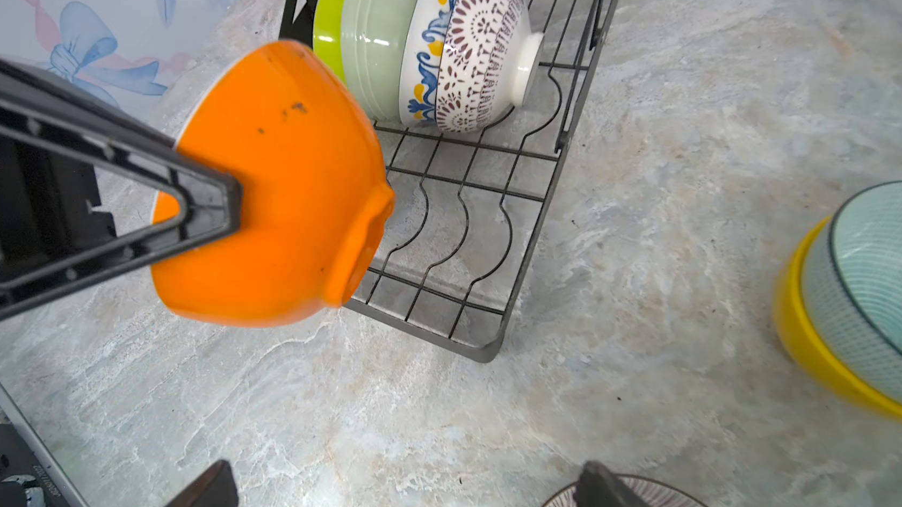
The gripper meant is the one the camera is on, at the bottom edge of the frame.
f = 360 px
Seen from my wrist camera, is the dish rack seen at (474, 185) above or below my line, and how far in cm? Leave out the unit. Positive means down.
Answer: -1.1
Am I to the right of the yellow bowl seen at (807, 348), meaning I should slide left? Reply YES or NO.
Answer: NO
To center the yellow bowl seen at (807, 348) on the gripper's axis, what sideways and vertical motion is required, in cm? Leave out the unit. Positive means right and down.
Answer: [+20.2, +2.6]
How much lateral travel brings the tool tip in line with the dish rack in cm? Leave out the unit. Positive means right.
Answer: +5.4
